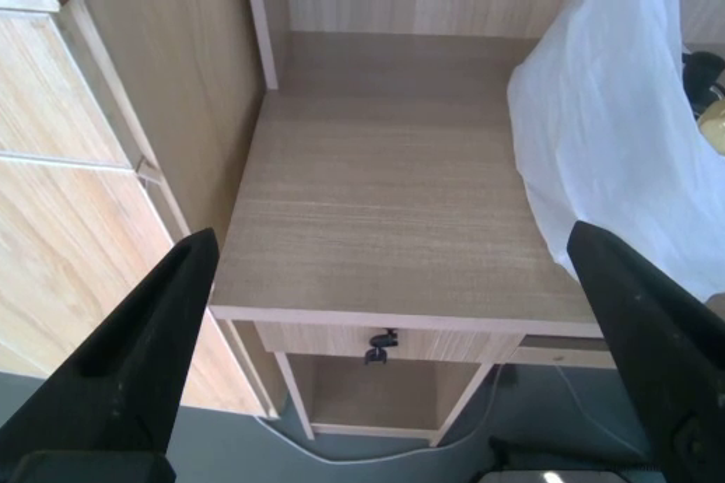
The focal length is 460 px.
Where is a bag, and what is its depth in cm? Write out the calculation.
Position in the image: (629, 154)
Opposite edges: (530, 208), (699, 133)
Apparent size = √((699 − 530)² + (208 − 133)²) = 185 px
Real size ≈ 15.7 cm
Distance = focal length × real size ÷ apparent size = 460 × 15.7 ÷ 185 = 39.0 cm
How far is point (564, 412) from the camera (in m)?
1.040
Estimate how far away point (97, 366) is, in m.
0.086
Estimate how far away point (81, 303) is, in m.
0.606
